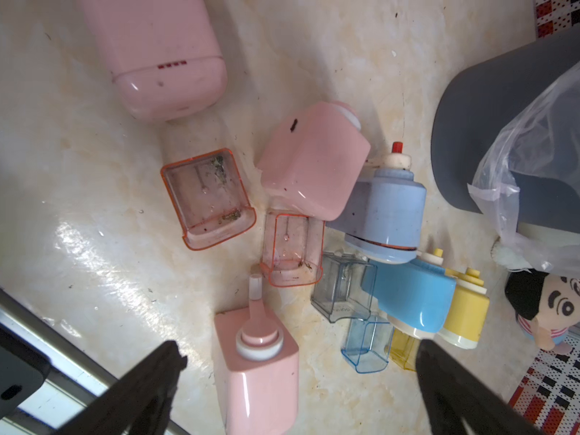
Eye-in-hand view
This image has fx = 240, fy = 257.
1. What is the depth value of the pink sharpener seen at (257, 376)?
16.8 centimeters
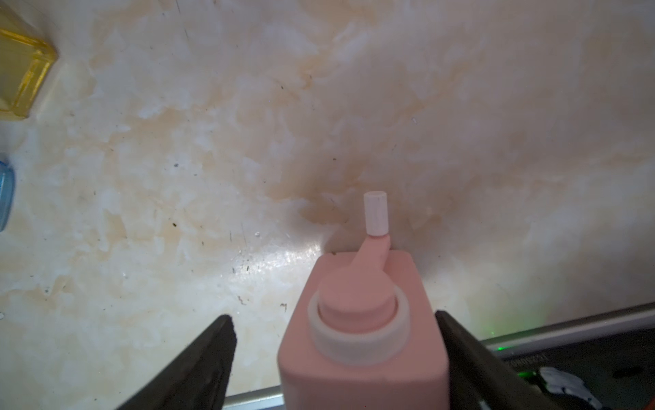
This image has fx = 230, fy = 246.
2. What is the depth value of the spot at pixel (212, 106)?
13.1 centimeters
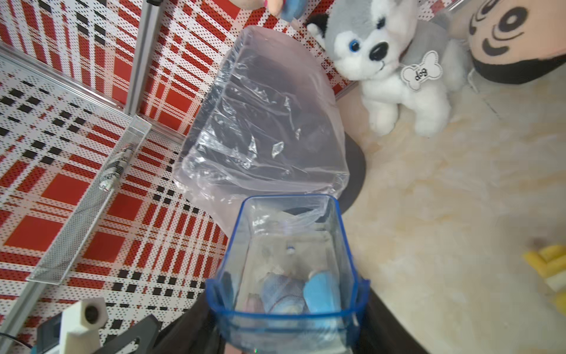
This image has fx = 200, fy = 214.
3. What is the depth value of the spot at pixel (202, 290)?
69.1 centimeters
